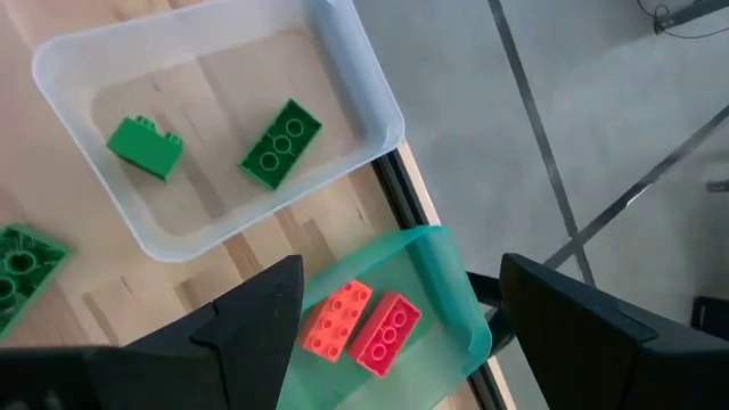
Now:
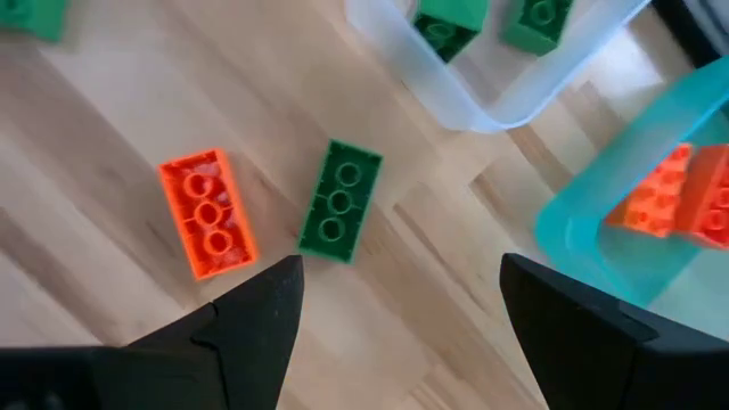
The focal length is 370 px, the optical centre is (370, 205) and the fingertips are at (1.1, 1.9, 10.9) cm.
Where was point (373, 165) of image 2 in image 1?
[53, 259]
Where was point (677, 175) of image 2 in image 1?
[354, 313]
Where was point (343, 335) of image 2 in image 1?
out of view
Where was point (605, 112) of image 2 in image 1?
[322, 247]
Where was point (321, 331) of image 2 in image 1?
out of view
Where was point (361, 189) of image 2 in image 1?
[32, 279]
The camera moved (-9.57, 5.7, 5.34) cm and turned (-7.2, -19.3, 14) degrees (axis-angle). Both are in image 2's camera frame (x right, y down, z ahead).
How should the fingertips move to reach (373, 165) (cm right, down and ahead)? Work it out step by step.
Same point in image 1: (53, 259)
Lens distortion: small
Corrected for the turn = (53, 259) rotated by (7.2, 19.3, -14) degrees = (240, 254)
Disparity in x = 240 − 373 = -133 px
Pixels from centre = 240 − 370 = -130 px
Depth = (focal length × move right − pixels from centre × move ahead) ÷ disparity = (370 × (-9.57) − (-130) × 5.34) ÷ (-133) = (-3540.9 − (-694.2)) ÷ (-133) = -2846.7 ÷ (-133) = 21.4 cm
Right of the camera = (x − centre x) × depth ÷ focal length = (373 − 370) × 21.4 ÷ 370 = 0.2 cm
Down from the camera = (y − centre y) × depth ÷ focal length = (165 − 205) × 21.4 ÷ 370 = -2.3 cm
From the fingertips = (right, down, depth) − fingertips = (0.2, -2.3, 21.4) − (1.1, 1.9, 10.9) = (-0.9, -4.2, 10.5) cm
Between the fingers? no
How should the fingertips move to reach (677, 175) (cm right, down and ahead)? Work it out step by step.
Same point in image 1: (354, 313)
Lens distortion: small
Corrected for the turn = (354, 313) rotated by (7.2, 19.3, -14) degrees = (502, 254)
Disparity in x = 502 − 677 = -175 px
Pixels from centre = 502 − 370 = 132 px
Depth = (focal length × move right − pixels from centre × move ahead) ÷ disparity = (370 × (-9.57) − 132 × 5.34) ÷ (-175) = (-3540.9 − 704.88) ÷ (-175) = -4245.78 ÷ (-175) = 24.3 cm
Right of the camera ≈ 20.4 cm
Down from the camera ≈ -2.0 cm
From the fingertips = (right, down, depth) − fingertips = (20.4, -2.0, 24.3) − (1.1, 1.9, 10.9) = (19.3, -3.9, 13.4) cm
Between the fingers? no
